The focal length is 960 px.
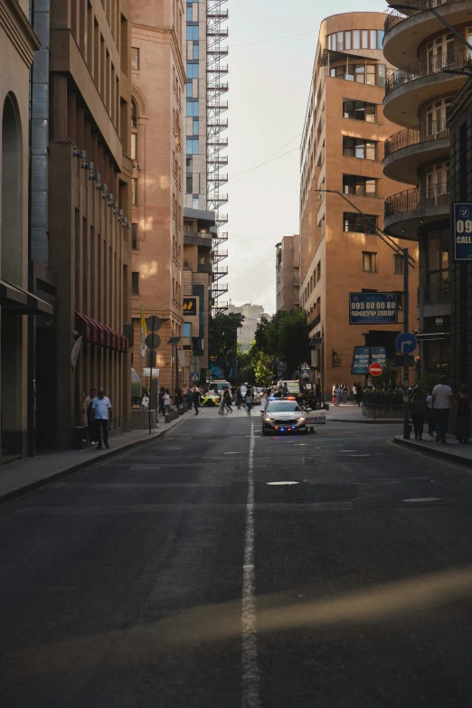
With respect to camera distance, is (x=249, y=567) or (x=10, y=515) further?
(x=10, y=515)

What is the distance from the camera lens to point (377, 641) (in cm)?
612

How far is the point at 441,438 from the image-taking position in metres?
27.8

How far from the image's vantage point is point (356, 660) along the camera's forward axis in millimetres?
5684

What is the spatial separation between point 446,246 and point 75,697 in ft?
135

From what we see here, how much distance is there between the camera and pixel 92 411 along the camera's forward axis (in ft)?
91.8

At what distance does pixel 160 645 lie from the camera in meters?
6.11

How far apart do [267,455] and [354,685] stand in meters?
20.0

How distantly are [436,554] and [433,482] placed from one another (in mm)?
7728

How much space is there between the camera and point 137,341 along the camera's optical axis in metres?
69.4

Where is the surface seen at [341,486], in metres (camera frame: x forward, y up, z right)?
(16.39, -2.26, 1.79)

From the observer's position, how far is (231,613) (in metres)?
7.00

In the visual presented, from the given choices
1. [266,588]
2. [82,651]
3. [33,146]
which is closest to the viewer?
[82,651]

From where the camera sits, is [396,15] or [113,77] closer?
[113,77]

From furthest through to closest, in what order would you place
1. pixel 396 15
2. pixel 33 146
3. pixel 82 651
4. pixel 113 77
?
pixel 396 15, pixel 113 77, pixel 33 146, pixel 82 651

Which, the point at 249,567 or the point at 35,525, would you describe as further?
the point at 35,525

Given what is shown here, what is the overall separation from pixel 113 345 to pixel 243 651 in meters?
31.3

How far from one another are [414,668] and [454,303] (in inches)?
1058

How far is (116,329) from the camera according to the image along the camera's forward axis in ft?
134

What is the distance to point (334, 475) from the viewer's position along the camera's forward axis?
18766 mm

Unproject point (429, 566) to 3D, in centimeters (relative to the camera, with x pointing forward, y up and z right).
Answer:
(879, -194, 177)

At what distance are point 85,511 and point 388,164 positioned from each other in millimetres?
36742

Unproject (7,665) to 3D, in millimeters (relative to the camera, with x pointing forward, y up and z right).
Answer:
(5742, -1860, -1361)
